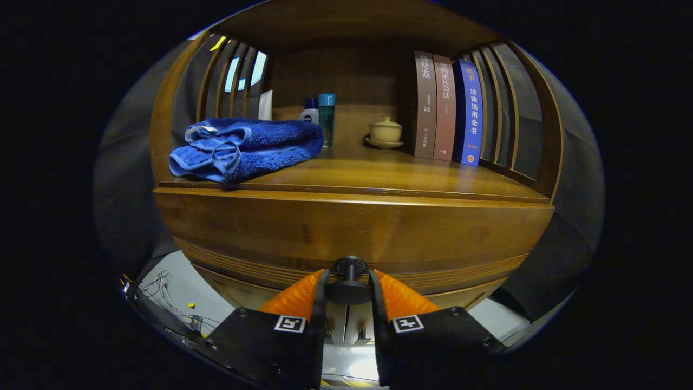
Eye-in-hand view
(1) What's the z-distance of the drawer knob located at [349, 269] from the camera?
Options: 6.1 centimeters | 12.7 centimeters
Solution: 12.7 centimeters
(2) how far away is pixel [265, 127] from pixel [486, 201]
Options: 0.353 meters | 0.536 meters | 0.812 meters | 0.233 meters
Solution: 0.233 meters
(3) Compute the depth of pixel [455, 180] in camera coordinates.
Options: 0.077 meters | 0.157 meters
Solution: 0.157 meters
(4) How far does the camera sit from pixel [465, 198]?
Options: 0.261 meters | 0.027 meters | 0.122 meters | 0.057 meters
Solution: 0.122 meters
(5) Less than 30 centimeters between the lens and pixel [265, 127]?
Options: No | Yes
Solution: Yes
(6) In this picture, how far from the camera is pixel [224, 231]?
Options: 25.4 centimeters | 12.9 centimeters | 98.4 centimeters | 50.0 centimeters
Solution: 12.9 centimeters
